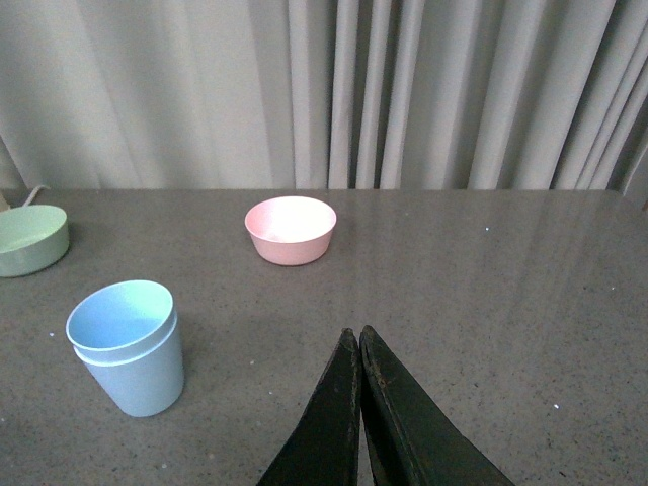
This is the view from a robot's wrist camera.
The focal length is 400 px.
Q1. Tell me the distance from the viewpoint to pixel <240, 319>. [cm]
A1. 43.7

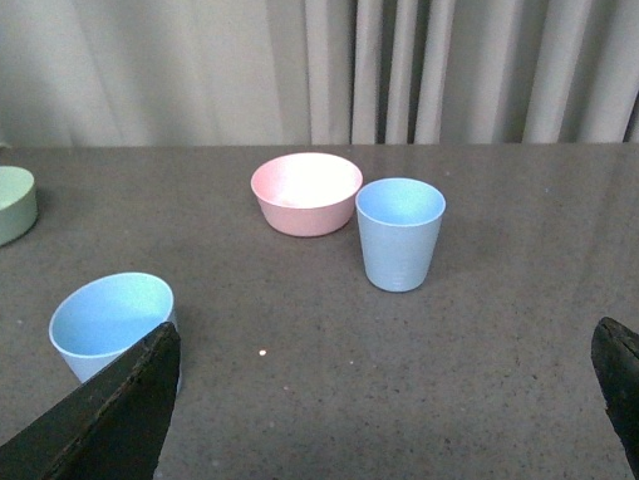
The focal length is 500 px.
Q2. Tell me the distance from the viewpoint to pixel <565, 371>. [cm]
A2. 37.3

